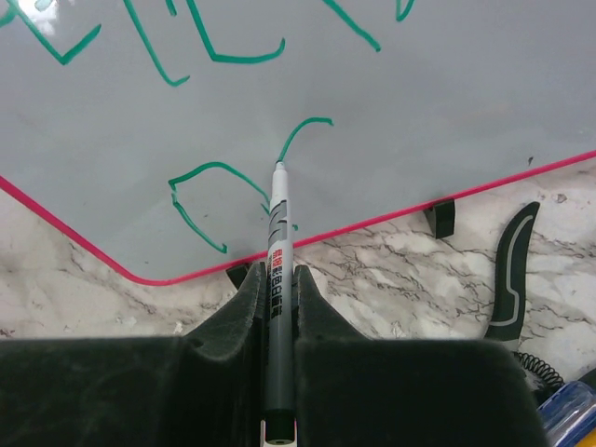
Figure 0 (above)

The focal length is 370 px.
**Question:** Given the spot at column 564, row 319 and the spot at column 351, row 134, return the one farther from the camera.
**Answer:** the spot at column 564, row 319

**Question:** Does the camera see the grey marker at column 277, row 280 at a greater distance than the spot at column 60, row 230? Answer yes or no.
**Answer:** no

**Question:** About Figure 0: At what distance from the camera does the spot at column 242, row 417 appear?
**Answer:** around 2.7 inches

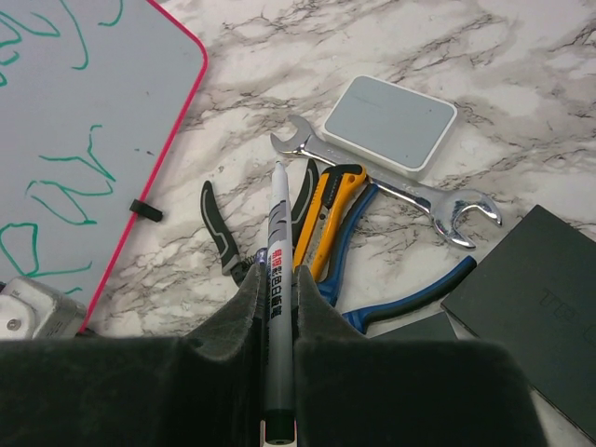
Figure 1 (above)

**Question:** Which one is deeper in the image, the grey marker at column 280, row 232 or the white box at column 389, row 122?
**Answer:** the white box

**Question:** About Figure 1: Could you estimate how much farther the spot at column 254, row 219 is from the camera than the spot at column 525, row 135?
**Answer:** around 2.4 inches

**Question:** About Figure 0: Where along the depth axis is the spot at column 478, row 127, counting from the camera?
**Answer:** around 7.8 inches

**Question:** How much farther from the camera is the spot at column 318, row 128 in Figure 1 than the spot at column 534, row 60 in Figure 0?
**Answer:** 7.7 inches

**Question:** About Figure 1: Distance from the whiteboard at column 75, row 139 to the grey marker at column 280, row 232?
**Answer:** around 11.4 inches

